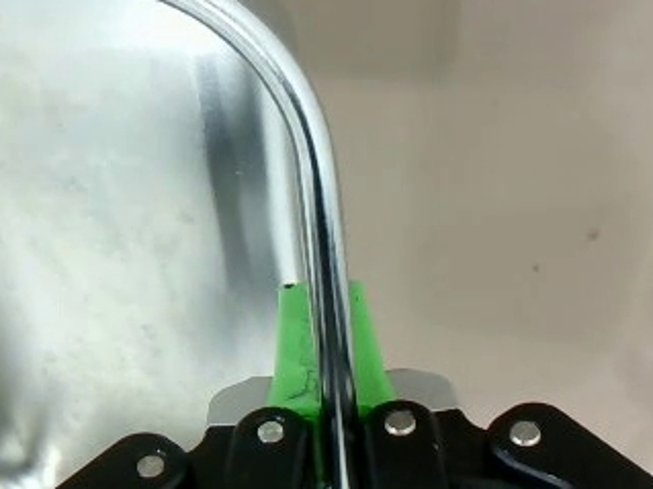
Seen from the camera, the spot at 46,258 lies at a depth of 25.5 cm.
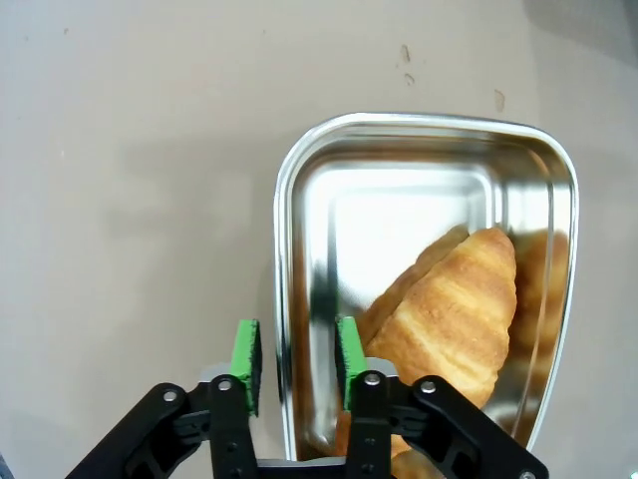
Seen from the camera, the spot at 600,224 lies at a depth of 19.4 cm.
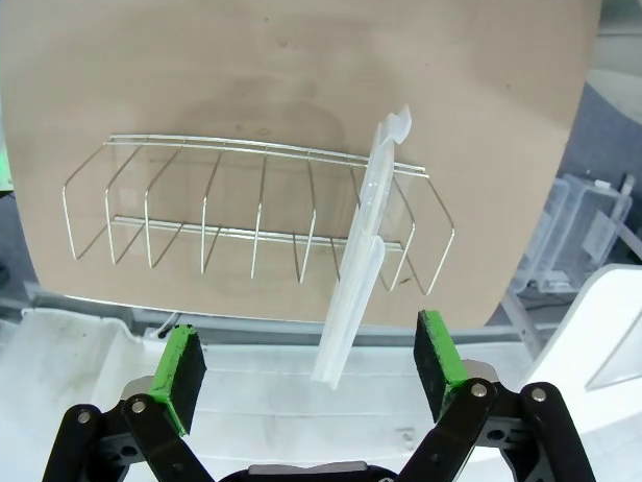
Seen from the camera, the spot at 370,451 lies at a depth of 125.5 cm.
